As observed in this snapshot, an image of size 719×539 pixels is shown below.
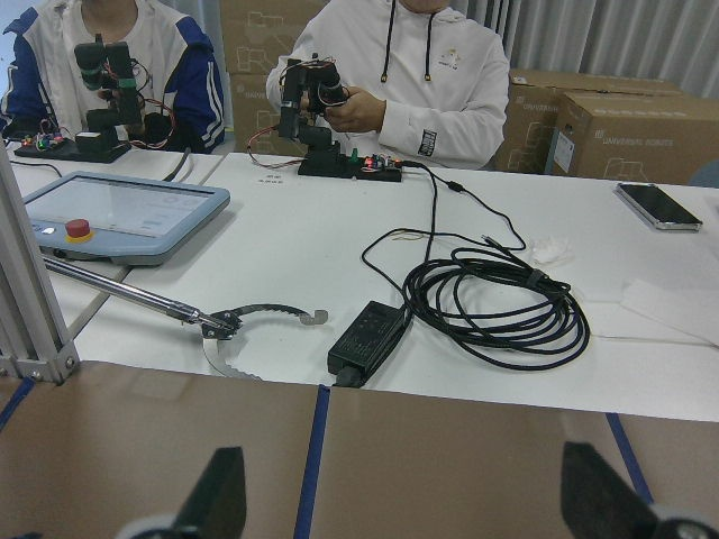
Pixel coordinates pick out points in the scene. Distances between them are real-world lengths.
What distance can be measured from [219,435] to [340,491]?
10.3cm

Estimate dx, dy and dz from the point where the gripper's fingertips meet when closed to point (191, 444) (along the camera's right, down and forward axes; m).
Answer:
(-0.138, 0.072, 0.228)

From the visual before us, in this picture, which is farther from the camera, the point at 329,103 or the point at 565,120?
the point at 565,120

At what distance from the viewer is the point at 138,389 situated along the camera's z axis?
427mm

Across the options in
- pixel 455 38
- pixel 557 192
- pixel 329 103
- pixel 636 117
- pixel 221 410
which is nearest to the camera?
pixel 221 410

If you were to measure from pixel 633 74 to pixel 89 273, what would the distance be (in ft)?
10.538

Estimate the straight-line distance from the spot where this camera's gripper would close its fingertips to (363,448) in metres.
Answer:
0.244

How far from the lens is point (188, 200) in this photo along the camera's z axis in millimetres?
811

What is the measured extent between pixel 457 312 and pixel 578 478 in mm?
519

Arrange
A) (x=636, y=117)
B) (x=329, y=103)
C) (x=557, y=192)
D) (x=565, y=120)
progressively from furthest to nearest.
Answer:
(x=565, y=120), (x=636, y=117), (x=329, y=103), (x=557, y=192)

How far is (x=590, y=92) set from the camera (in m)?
2.597

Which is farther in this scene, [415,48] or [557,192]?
[415,48]

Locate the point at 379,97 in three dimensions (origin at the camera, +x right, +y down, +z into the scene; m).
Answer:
(0.041, -0.413, 1.251)

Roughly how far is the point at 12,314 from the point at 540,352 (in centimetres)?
51.1

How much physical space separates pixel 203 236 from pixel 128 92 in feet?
1.270

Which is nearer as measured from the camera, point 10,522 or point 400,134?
point 10,522

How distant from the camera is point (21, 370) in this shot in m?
0.417

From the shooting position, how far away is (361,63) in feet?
4.124

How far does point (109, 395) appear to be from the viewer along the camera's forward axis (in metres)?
0.420

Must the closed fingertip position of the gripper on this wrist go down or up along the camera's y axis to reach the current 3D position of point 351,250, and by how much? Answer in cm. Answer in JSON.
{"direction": "up", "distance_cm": 8.5}

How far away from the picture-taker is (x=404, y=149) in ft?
3.955

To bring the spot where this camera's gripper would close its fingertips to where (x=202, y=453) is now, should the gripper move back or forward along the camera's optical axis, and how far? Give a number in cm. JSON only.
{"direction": "forward", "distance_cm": 22.2}

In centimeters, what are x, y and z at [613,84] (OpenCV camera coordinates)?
(132.9, -97.5, 274.8)

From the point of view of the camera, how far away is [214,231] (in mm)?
799

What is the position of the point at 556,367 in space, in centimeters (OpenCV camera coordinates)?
(21.7, 11.0, 58.3)

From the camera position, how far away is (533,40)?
2.915m

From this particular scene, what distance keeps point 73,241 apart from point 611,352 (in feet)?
2.268
